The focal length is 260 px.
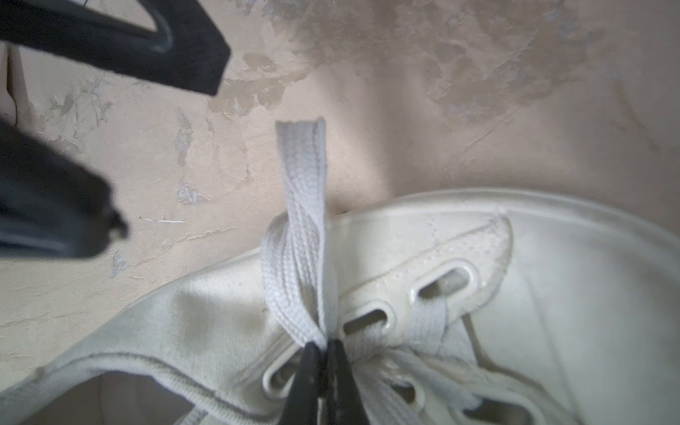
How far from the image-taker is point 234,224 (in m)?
0.161

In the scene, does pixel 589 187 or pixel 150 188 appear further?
pixel 150 188

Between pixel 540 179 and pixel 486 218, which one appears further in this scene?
pixel 540 179

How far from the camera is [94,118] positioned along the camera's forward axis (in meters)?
0.206

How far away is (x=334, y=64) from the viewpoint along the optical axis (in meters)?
0.163

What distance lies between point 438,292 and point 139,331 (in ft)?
0.352

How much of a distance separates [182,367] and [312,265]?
5.4 cm

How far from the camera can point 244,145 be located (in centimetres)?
16.8

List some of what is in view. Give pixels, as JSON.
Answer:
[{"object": "folded lace", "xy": [301, 222]}]

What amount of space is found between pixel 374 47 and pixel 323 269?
0.133 meters

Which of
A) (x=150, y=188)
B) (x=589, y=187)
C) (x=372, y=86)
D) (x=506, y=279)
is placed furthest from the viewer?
(x=150, y=188)

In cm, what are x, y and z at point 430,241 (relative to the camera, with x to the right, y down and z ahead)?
(3.1, 1.0, 9.5)

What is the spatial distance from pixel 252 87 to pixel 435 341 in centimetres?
17.2

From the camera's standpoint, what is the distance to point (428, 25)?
0.503ft

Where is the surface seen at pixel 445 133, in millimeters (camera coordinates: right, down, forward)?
(55, -39, 142)

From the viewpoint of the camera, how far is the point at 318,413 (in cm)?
7.5

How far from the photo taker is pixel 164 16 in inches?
2.23

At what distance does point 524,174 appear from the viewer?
131 millimetres
